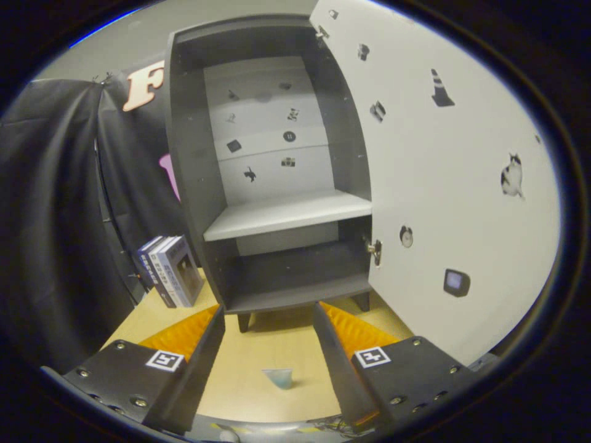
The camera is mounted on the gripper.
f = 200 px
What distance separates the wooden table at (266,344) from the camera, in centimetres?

About 39.3 cm.

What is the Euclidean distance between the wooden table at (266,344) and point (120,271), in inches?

It comes to 35.2 in.

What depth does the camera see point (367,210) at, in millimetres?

Its depth is about 376 mm.

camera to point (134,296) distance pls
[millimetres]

About 769 mm from the camera.

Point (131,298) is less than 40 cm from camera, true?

No.

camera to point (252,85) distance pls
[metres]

The camera is 0.521 m from point (252,85).

